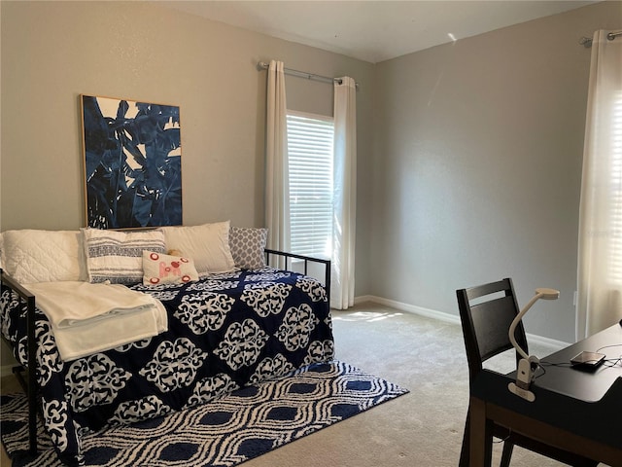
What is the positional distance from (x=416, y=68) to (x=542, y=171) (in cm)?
150

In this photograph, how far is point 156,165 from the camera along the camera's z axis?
10.8 ft

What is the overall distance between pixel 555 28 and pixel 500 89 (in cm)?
53

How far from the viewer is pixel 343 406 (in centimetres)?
250

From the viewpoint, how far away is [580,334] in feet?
10.3

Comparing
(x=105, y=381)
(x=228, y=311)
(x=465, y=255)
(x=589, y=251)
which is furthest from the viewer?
(x=465, y=255)

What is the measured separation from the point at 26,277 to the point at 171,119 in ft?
4.63

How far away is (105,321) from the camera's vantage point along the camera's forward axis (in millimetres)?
2123

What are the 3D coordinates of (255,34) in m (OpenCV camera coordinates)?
(-0.44, -1.57, 3.72)

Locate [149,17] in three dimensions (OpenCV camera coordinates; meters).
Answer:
(-1.10, -1.46, 3.20)

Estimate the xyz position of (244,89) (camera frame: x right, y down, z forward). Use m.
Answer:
(-0.53, -1.13, 3.71)

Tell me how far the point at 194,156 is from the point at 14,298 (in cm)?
160

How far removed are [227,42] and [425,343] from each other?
2731 mm

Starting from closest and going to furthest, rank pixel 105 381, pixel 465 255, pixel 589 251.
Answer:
pixel 105 381
pixel 589 251
pixel 465 255

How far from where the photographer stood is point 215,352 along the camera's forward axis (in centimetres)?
256

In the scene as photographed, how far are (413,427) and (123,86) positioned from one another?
8.99 feet

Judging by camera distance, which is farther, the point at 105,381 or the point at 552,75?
the point at 552,75

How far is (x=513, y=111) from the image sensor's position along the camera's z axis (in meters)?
3.60

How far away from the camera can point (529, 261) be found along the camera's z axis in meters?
3.57

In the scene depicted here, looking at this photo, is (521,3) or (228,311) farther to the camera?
(521,3)

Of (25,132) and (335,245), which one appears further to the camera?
(335,245)

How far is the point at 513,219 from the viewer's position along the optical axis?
12.0 feet

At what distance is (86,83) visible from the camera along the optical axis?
9.81ft
